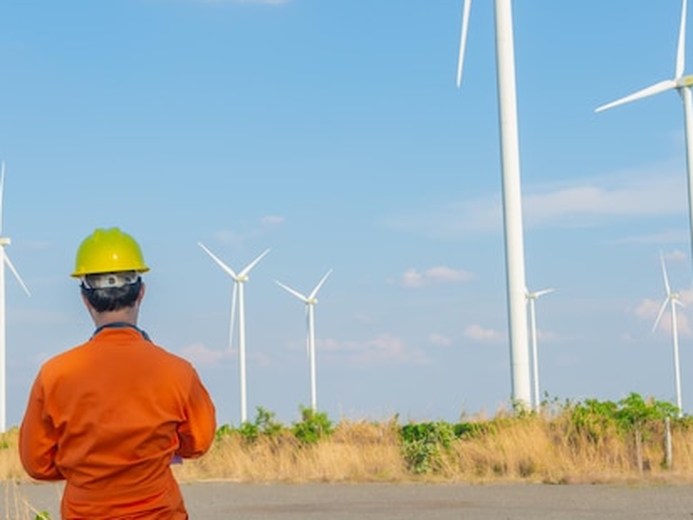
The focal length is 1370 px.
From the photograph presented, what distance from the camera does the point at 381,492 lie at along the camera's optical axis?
20.0m

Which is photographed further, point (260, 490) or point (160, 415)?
point (260, 490)

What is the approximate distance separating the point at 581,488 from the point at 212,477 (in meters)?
9.21

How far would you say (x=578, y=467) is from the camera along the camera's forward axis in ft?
68.6

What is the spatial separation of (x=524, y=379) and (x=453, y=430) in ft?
5.49

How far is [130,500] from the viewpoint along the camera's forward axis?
14.9 ft

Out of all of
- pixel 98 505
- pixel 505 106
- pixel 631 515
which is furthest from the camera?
pixel 505 106

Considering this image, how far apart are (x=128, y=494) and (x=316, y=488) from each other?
1753 centimetres

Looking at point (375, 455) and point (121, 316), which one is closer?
point (121, 316)

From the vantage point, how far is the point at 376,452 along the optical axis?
24.0 meters

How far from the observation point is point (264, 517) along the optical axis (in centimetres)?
1648

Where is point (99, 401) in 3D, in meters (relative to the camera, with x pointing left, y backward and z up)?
(0.82, -4.55, -0.47)

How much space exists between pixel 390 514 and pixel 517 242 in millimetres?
9187

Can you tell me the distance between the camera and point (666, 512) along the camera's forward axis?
49.1ft

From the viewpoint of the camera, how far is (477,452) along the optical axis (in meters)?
22.3

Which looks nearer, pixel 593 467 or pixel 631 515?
pixel 631 515

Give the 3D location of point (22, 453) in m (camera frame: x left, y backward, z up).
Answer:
(1.12, -4.75, -0.67)

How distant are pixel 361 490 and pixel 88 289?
1630 centimetres

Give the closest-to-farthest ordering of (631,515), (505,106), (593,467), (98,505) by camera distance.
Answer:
(98,505), (631,515), (593,467), (505,106)

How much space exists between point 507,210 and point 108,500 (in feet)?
65.9

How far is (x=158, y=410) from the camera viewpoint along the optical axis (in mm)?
4603

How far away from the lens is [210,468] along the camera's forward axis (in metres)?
26.6

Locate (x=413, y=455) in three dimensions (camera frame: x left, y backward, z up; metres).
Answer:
(-1.14, -23.35, -3.31)
